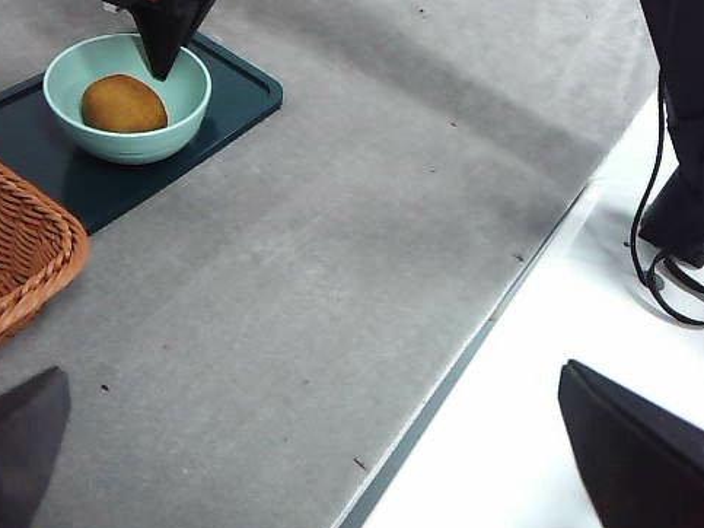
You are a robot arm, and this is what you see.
1. Someone sees this photo reflected in a mirror. Which half, right or left, should they look at to find the part of the mint-green bowl at (131,148)?
Right
2. Were the orange-brown fruit exchanged with an item placed at the very middle of the picture, in which direction, right or left, would the item be carried?
Left
3. With the least rotation, the arm should get the orange-brown fruit off the edge of the image. Should the camera yaw left or right?
Right
